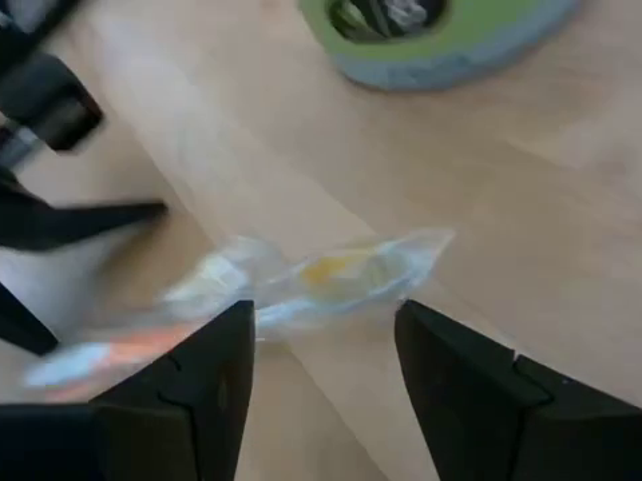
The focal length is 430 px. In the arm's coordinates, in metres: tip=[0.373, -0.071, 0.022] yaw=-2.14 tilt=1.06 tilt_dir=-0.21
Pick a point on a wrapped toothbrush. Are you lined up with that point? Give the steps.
Wrapped toothbrush: at (320, 283)
Where the gripper would land if lowered vertically: (364, 348)
Offset right in the image ≈ -0.013 m
Offset up in the image ≈ 0.025 m
Image right, in the arm's axes = (cos(yaw), sin(yaw)) = (cos(-2.14), sin(-2.14)) = (-0.539, -0.842)
Image up, in the arm's axes = (-sin(yaw), cos(yaw)) = (0.842, -0.539)
Move = offset right × image right + offset up × image up = -0.013 × (-0.539, -0.842) + 0.025 × (0.842, -0.539) = (0.028, -0.003) m
New position = tip + move = (0.373, -0.071) + (0.028, -0.003) = (0.401, -0.074) m
Distance to move = √(0.028² + (-0.003)²) = 0.028 m
Lined up (within 0.02 m)? 0.028 ≥ 0.02, so no
